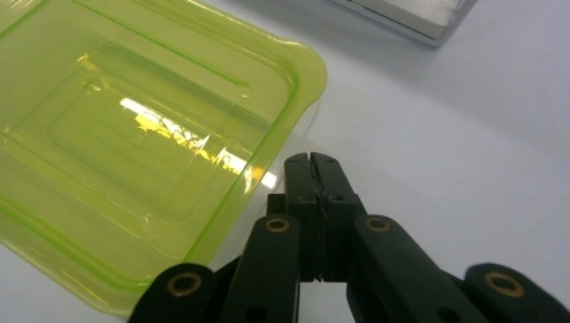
**Question:** Find the depth of the point at (65, 89).
[A] 16.8cm
[B] 36.2cm
**Answer:** A

**Question:** I want to know how far the point at (448, 96) is from the camera.
[A] 17.6cm
[B] 6.2cm
[C] 10.5cm
**Answer:** A

**Question:** How far is the container at (133, 141) from where the picture was taken?
[A] 15.6cm
[B] 34.1cm
**Answer:** A

**Question:** What distance separates the point at (526, 202) from the camera?
[A] 15.3cm
[B] 8.2cm
[C] 2.3cm
[D] 4.4cm
**Answer:** A

**Question:** So is the point at (136, 139) further from the camera than 30cm, would you say?
[A] No
[B] Yes
**Answer:** A

